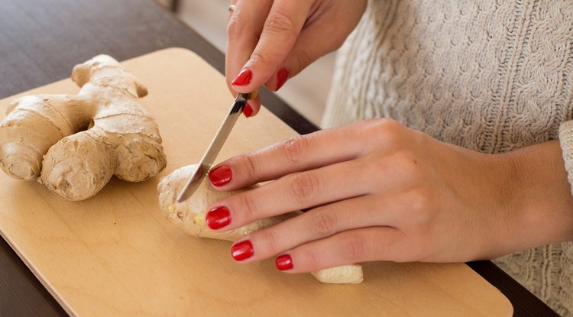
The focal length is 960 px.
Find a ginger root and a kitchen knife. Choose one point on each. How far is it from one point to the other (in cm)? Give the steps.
Ginger root: pixel (199, 228), depth: about 49.0 cm
Kitchen knife: pixel (215, 145), depth: about 49.4 cm
Difference across the image: about 4.3 cm
Depth difference = 49.4 - 49.0 = 0.4 cm
Straight-line distance = sqrt(difference across the image^2 + depth difference^2) = sqrt(4.3^2 + 0.4^2) = 4.3 cm
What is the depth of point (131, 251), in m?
0.49
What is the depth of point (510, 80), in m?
0.58
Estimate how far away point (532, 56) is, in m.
0.56
